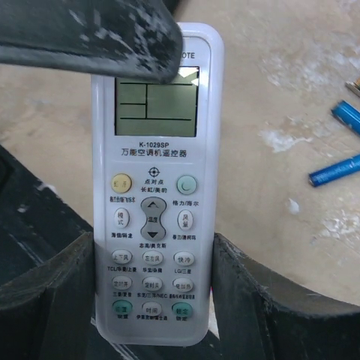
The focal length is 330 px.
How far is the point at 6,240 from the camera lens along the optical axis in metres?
0.30

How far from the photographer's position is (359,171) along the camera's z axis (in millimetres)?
218

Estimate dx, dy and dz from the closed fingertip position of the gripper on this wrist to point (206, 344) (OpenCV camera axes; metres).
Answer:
(0.030, 0.093, 0.092)

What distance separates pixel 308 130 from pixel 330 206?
5.3 cm

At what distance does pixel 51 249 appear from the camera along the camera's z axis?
0.29 meters

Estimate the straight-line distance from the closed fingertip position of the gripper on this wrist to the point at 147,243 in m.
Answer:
0.02

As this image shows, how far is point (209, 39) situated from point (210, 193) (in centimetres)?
5.5

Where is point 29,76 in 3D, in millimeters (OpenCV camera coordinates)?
(-146, -100, 306)

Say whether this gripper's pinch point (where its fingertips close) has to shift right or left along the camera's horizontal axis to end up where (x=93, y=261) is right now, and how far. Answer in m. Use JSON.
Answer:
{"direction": "left", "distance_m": 0.023}

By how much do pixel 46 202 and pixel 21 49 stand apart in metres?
0.24

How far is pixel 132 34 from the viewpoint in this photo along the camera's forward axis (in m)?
0.07

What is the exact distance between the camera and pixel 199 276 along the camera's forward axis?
0.428 ft

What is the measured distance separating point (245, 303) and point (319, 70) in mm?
194

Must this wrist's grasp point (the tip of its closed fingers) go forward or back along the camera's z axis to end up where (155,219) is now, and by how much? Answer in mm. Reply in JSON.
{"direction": "back", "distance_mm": 22}

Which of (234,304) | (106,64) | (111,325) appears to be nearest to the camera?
(106,64)

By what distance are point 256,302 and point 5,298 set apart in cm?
5.9

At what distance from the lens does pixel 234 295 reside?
10.2 centimetres

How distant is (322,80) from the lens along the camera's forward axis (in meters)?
0.23

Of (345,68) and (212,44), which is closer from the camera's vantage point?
(212,44)

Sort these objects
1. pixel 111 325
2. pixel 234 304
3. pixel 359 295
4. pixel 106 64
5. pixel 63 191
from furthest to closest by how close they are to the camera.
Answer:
pixel 63 191
pixel 359 295
pixel 111 325
pixel 234 304
pixel 106 64

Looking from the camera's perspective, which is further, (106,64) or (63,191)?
(63,191)

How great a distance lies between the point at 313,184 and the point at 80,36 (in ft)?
0.62

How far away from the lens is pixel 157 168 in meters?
0.12

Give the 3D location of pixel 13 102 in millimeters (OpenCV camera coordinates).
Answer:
(-164, -76, 310)

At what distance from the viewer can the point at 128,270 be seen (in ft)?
0.42

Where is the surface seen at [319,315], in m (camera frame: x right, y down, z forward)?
(0.021, 0.021, 0.051)

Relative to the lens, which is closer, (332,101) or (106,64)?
(106,64)
